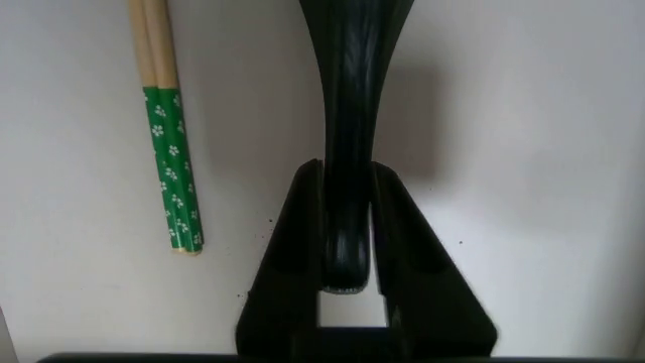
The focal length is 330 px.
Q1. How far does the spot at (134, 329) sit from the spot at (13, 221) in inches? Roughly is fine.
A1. about 3 inches

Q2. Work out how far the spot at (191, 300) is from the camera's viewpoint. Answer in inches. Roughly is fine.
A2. about 7 inches

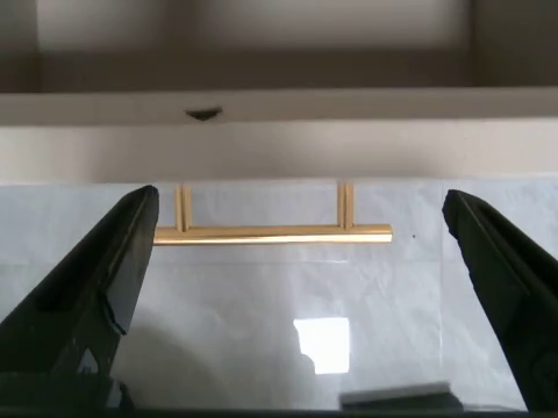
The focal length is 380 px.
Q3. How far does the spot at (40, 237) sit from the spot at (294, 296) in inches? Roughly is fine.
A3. about 19 inches

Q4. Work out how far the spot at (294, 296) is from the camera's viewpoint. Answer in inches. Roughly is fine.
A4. about 26 inches

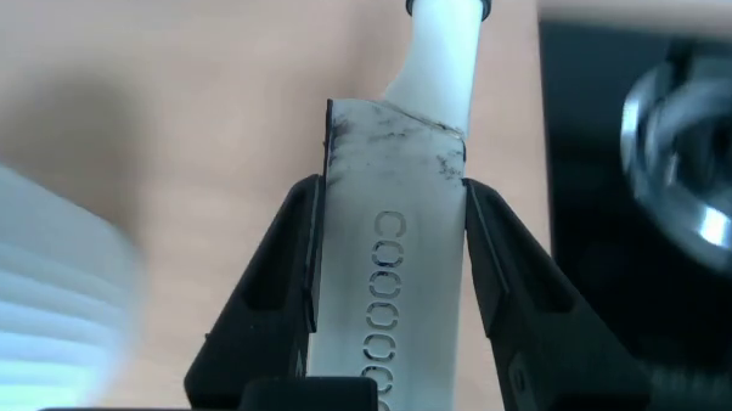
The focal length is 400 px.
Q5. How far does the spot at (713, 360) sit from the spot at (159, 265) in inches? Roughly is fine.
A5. about 18 inches

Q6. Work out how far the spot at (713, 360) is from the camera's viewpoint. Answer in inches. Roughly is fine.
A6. about 13 inches

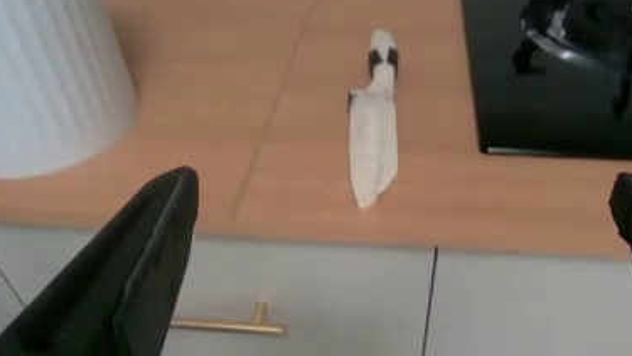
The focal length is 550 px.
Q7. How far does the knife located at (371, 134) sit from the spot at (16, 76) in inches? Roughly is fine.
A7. about 11 inches

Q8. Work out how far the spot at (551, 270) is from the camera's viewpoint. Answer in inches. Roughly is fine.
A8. about 16 inches

